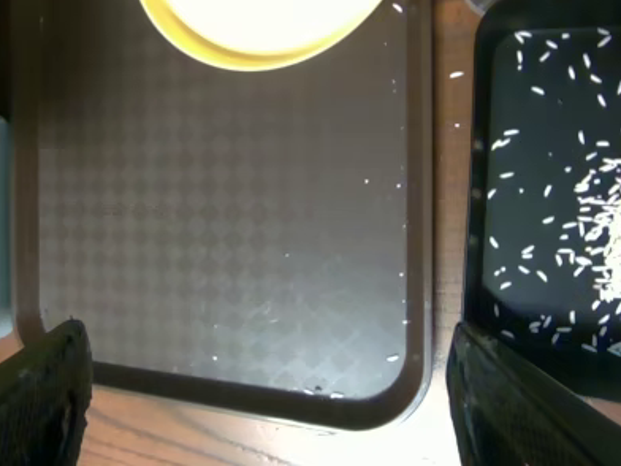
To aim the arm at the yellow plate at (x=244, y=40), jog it 1.3 centimetres left and 1.5 centimetres up.
